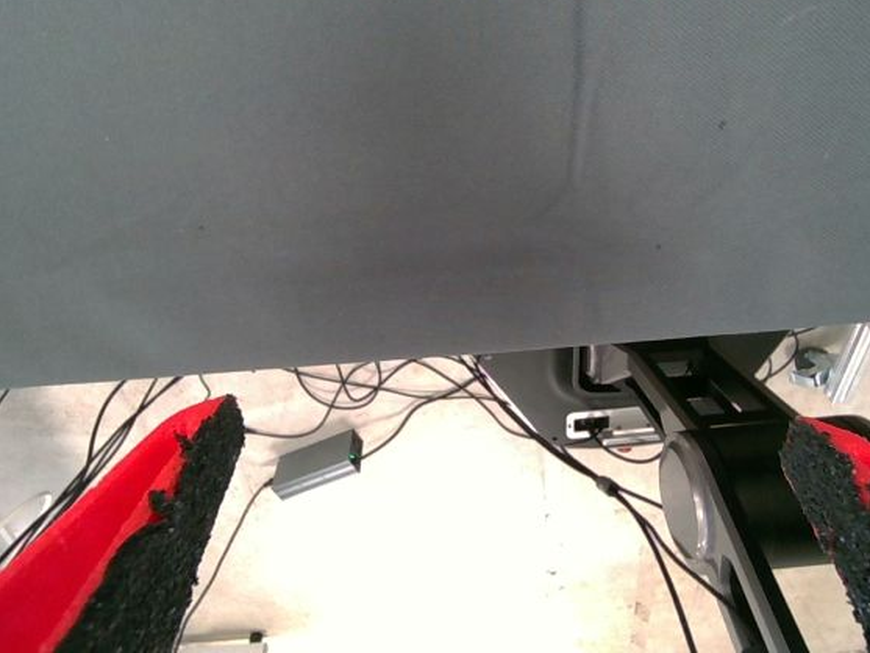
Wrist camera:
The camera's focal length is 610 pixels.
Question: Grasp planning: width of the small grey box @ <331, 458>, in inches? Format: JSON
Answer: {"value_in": 3.7}

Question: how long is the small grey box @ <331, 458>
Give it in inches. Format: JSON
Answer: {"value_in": 8.6}

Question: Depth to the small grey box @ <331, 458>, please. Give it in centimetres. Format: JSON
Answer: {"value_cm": 136.5}

